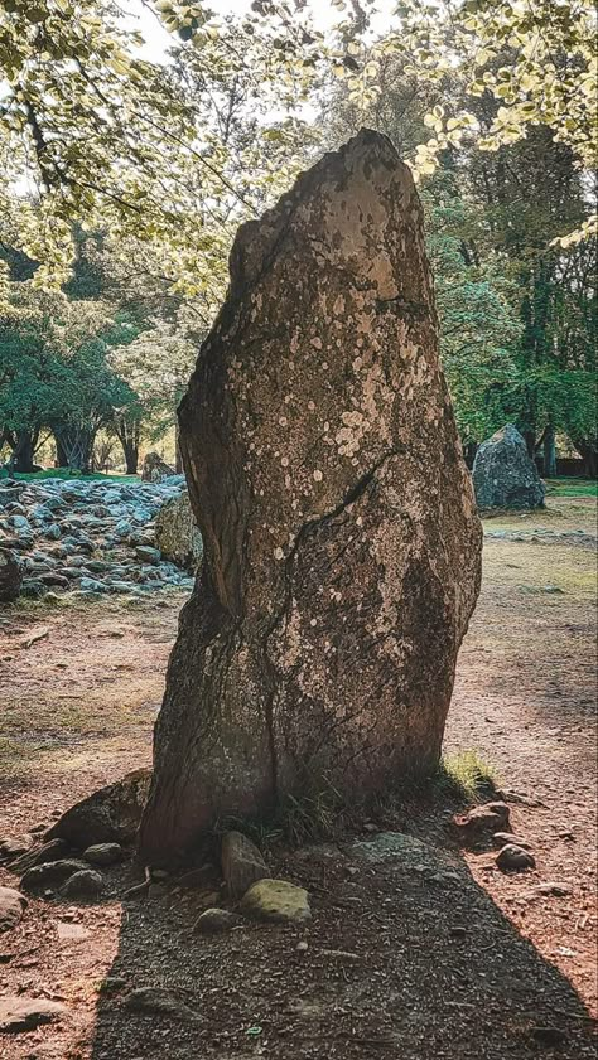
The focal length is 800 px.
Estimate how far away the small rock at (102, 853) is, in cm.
324.0
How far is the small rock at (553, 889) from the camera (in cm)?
307.4
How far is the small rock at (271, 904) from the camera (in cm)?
277.3
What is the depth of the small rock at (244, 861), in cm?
289.6
